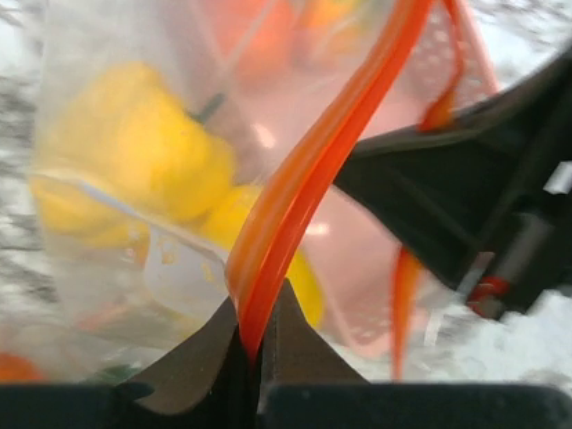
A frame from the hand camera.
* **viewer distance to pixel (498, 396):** 1.3 inches
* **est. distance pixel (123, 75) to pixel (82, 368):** 7.7 inches
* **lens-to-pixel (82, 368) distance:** 13.6 inches
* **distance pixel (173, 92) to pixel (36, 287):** 6.4 inches
